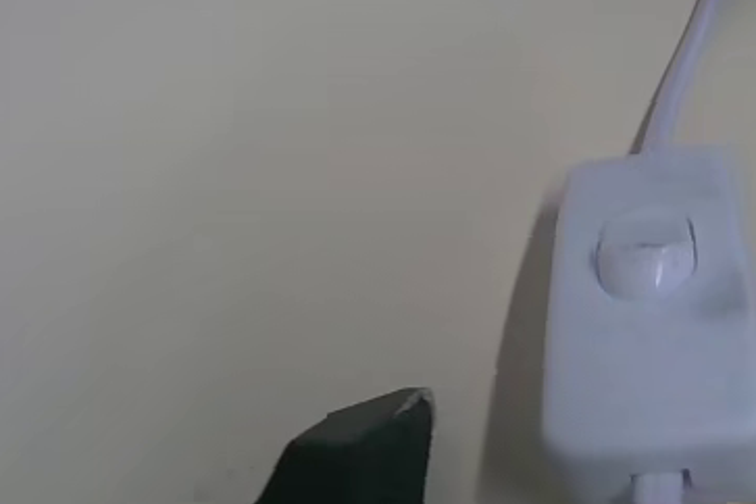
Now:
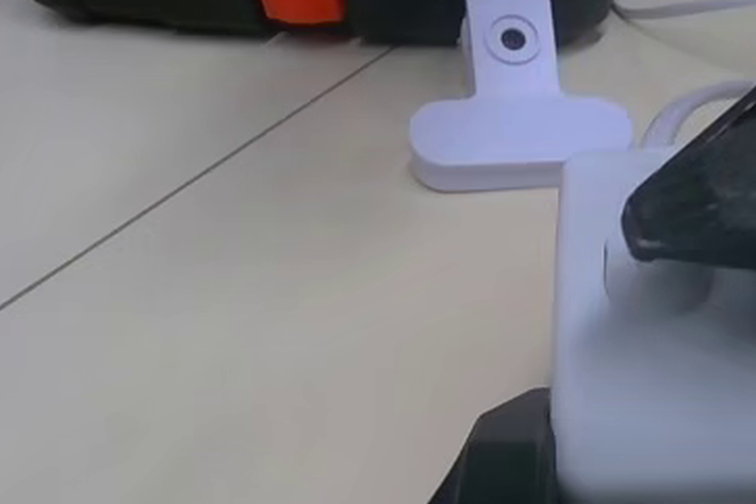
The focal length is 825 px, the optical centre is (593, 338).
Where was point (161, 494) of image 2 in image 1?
out of view
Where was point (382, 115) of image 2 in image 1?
out of view
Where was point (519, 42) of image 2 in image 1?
out of view
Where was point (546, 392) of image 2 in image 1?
on the gripper
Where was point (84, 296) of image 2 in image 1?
out of view
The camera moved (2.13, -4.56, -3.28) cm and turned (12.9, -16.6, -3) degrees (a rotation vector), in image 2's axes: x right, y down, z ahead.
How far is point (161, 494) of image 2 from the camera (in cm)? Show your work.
Same point in image 1: out of view, so can't triangulate
Depth: about 18.5 cm
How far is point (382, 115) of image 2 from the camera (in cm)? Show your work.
Same point in image 1: out of view, so can't triangulate
Depth: about 30.7 cm
